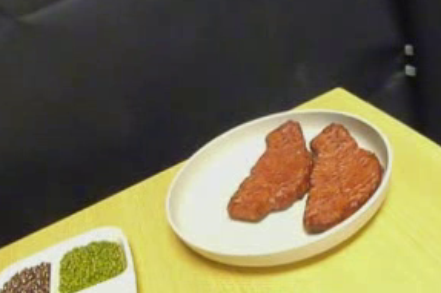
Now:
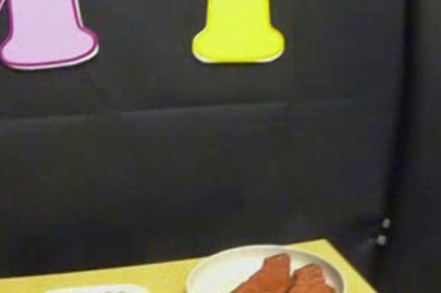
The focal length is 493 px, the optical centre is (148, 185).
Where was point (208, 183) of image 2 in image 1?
[168, 69]
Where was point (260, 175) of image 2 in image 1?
[230, 40]
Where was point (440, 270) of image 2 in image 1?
out of view
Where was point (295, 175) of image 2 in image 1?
[275, 28]
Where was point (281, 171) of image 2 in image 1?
[255, 27]
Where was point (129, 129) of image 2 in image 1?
[41, 36]
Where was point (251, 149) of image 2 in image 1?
[205, 12]
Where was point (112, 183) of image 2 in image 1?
[50, 107]
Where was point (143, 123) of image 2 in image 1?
[54, 23]
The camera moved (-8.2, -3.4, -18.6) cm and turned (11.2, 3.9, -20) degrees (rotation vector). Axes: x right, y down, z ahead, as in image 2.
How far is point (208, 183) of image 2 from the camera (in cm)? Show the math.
Same point in image 1: (168, 69)
Lens distortion: too large to triangulate
Depth by eye ≈ 84.2 cm
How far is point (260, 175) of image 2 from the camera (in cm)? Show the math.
Same point in image 1: (230, 40)
Lens distortion: too large to triangulate
Depth by eye ≈ 86.0 cm
